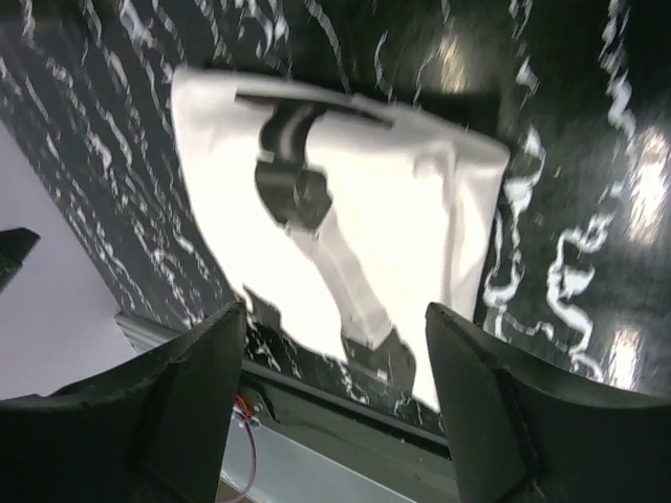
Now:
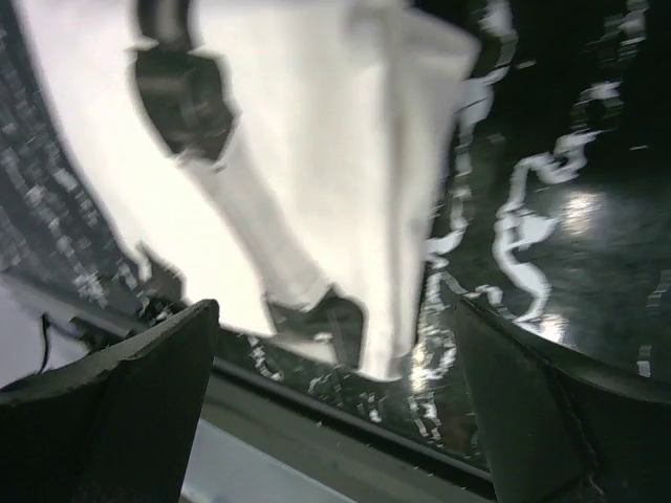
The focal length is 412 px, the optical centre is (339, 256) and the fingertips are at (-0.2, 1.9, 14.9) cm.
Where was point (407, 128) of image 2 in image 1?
[460, 212]
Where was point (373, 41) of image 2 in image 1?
[434, 171]
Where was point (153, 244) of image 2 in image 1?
[255, 287]
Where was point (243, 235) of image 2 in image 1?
[329, 285]
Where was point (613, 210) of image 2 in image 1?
[636, 267]
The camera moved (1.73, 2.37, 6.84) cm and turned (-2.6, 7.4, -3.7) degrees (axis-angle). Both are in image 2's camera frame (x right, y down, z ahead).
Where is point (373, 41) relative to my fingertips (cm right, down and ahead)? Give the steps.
In image 1: (434, 171)
Lens distortion: small
Without the rotation = (434, 171) rotated by (2.6, -7.4, 3.7) degrees = (386, 158)
Shift in y = 158 − 41 = 117 px
Pixels from centre = 158 − 256 = -98 px
Depth = (focal length × move down − pixels from centre × move ahead) ÷ shift = (412 × 2.37 − (-98) × 6.84) ÷ 117 = (976.44 − (-670.32)) ÷ 117 = 1646.76 ÷ 117 = 14.1 cm
Right of the camera = (x − centre x) × depth ÷ focal length = (373 − 339) × 14.1 ÷ 412 = 1.2 cm
Down from the camera = (y − centre y) × depth ÷ focal length = (41 − 256) × 14.1 ÷ 412 = -7.4 cm
From the fingertips = (right, down, depth) − fingertips = (1.2, -7.4, 14.1) − (-0.2, 1.9, 14.9) = (1.4, -9.3, -0.8) cm
Between the fingers? no
